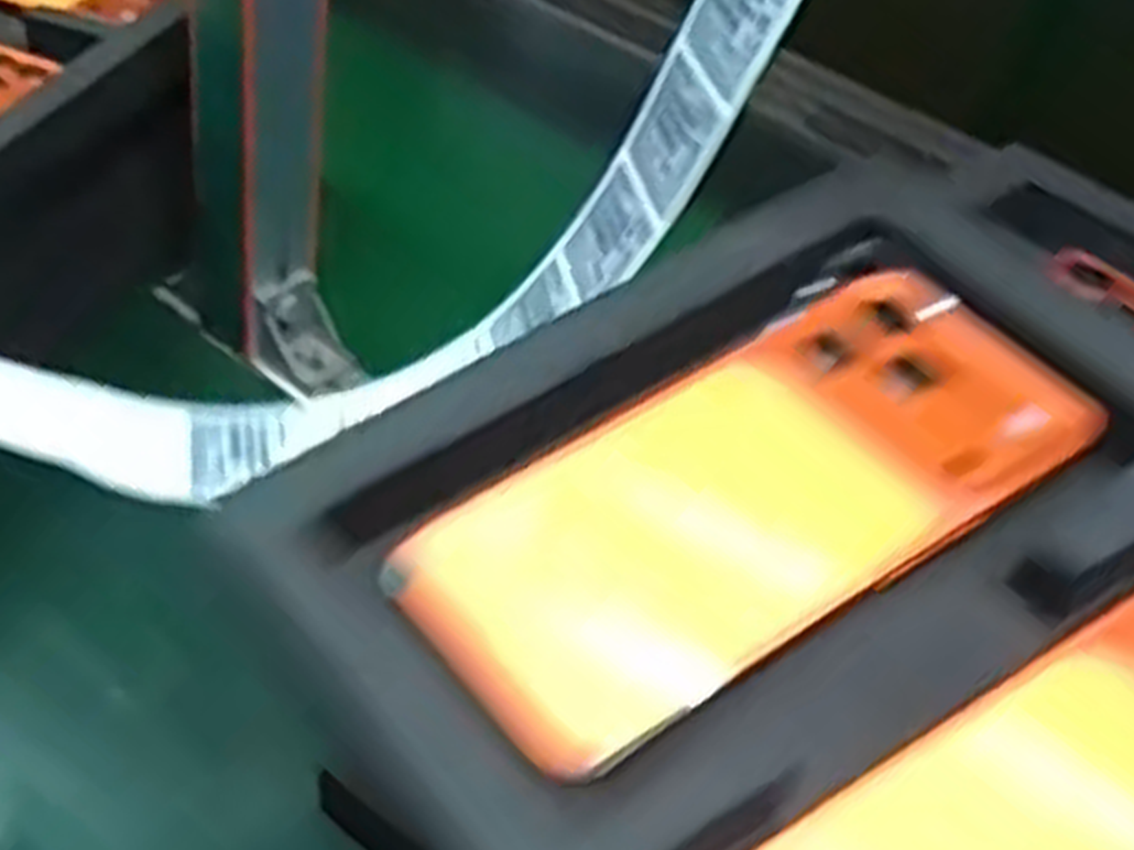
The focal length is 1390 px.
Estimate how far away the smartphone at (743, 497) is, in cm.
34.0
